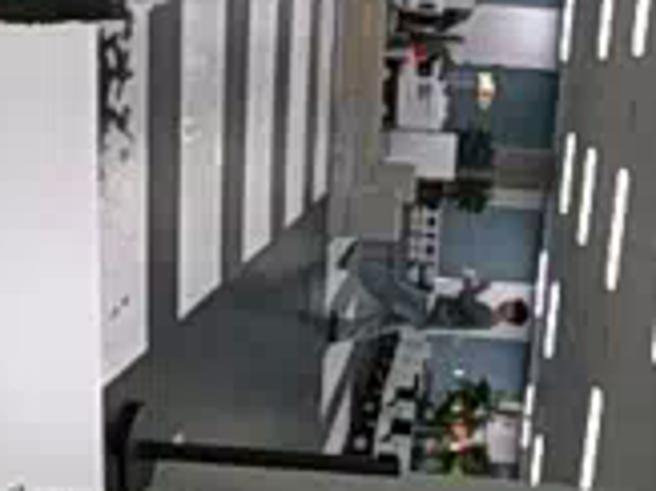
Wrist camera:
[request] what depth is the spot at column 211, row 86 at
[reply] Roughly 11.5 feet
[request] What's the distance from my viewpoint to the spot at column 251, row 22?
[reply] Roughly 13.3 feet
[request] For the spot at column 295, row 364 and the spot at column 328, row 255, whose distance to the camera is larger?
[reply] The spot at column 328, row 255
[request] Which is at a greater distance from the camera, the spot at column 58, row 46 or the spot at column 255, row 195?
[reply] The spot at column 255, row 195
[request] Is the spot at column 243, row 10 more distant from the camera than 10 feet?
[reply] Yes
